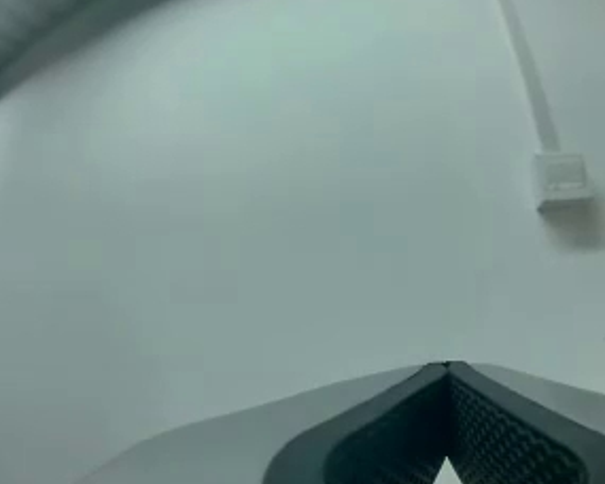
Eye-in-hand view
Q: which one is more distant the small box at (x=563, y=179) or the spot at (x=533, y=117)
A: The spot at (x=533, y=117).
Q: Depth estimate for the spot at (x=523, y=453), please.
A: 61 millimeters.
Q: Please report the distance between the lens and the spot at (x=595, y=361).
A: 327 millimeters.
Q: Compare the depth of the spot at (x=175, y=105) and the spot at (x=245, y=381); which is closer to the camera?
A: The spot at (x=245, y=381).
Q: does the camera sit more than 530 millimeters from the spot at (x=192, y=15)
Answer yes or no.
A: Yes.
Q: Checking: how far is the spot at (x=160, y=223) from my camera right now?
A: 728 millimeters.
